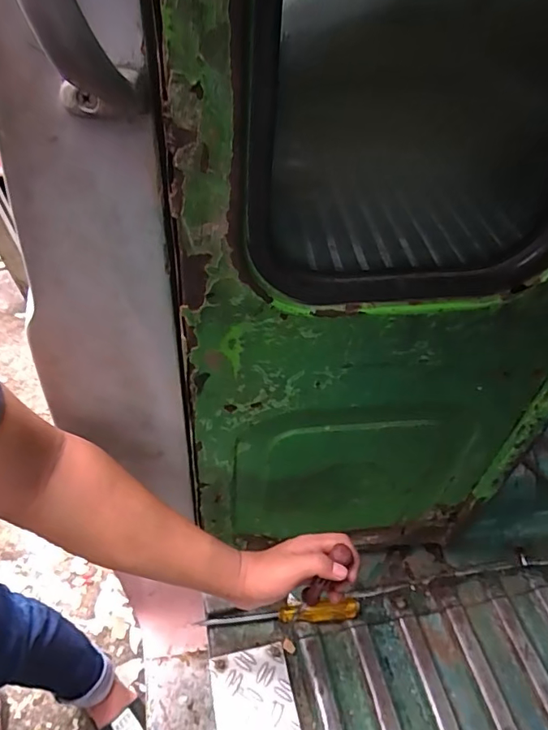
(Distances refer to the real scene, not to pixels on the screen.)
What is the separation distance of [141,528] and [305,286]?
0.251 m

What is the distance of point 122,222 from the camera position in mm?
355

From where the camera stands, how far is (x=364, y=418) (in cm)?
51.0

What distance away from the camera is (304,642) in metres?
0.660

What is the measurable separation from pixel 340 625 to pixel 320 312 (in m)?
0.494

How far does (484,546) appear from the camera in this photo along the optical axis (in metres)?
0.773

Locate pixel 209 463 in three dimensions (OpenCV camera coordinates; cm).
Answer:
(-7.0, 10.6, 52.3)

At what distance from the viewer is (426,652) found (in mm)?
669

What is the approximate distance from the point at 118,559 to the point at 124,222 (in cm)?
28.5

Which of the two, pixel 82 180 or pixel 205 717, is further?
pixel 205 717

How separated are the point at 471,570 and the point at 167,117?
73.6 cm

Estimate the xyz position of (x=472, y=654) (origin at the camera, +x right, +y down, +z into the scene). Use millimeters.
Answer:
(257, 378, 659)

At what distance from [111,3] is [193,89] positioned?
0.223 feet

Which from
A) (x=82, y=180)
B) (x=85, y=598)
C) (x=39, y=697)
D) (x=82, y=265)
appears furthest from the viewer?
(x=85, y=598)

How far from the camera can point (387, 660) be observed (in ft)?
2.167

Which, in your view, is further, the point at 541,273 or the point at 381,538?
the point at 381,538

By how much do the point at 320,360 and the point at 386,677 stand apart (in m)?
0.476

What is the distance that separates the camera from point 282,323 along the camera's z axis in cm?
39.7

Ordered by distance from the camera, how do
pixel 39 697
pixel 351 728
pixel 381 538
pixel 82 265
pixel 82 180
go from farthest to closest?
1. pixel 39 697
2. pixel 381 538
3. pixel 351 728
4. pixel 82 265
5. pixel 82 180

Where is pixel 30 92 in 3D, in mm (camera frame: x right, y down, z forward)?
(-146, -164, 283)

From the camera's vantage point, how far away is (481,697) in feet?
2.083

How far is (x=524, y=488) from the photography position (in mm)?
757

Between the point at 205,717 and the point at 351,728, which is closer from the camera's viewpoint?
the point at 351,728
